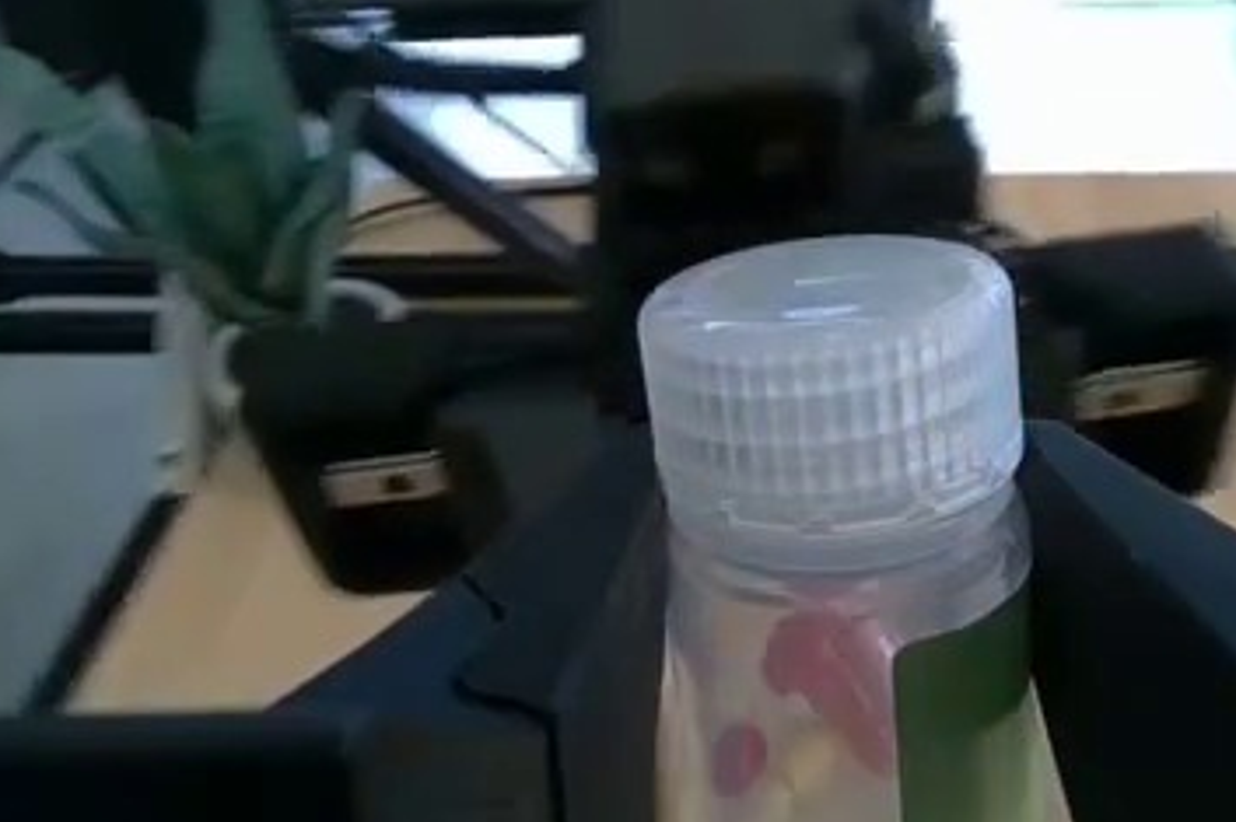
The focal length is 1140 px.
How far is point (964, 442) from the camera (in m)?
0.084
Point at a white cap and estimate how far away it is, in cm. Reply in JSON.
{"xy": [831, 372], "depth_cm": 8.0}
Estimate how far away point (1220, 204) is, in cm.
70.5
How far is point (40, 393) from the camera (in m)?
0.642
